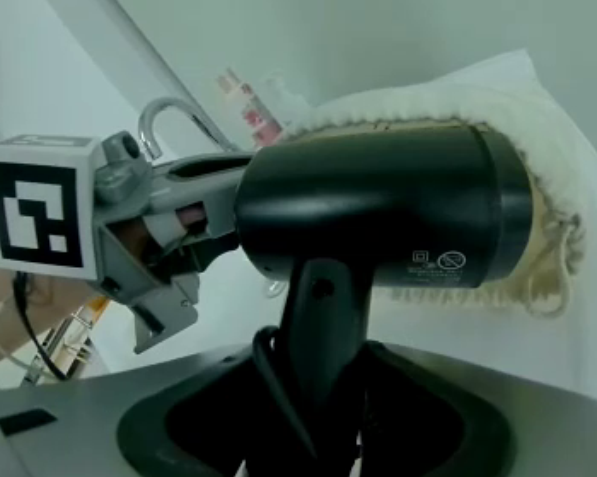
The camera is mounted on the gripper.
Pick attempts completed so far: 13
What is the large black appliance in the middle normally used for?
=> It is normally used for drying hair with blown air.
Please report the distance between the lens and the hair dryer at (388, 205). (Unit: centimeters) Format: JSON
=> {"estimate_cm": 9.7}
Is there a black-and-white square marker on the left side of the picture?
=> Yes, there is a black-and-white square marker on the left.
What's farther from the viewpoint: the surface at (374, 55) or the surface at (99, 266)? Format: JSON
=> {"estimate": "surface at (374, 55)"}
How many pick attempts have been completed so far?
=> 13 pick attempts
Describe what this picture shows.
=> A black hair dryer is seen close up in front of a gripper, with a cream-coloured fabric item behind it, a metal hook, and a black-and-white square marker on the left.
